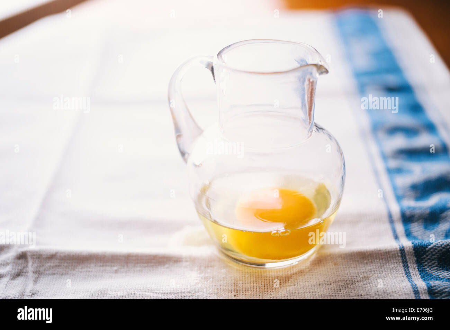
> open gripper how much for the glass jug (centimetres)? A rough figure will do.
8 centimeters
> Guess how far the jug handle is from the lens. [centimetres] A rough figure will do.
37 centimeters
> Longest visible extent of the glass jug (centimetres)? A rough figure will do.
12 centimeters
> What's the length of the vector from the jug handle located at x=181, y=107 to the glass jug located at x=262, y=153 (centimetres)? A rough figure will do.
6 centimeters
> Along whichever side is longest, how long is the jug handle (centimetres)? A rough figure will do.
6 centimeters
